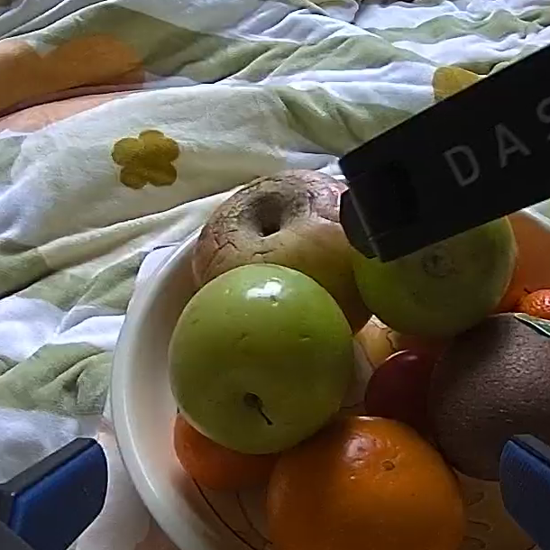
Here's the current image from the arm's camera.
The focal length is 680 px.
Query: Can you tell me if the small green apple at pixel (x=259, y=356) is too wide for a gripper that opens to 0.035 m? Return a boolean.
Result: True
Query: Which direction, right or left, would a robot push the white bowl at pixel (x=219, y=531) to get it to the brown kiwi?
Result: right
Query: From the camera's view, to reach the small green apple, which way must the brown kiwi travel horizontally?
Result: left
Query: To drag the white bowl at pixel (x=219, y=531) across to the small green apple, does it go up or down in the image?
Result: up
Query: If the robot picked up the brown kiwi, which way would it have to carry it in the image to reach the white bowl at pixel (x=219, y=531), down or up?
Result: down
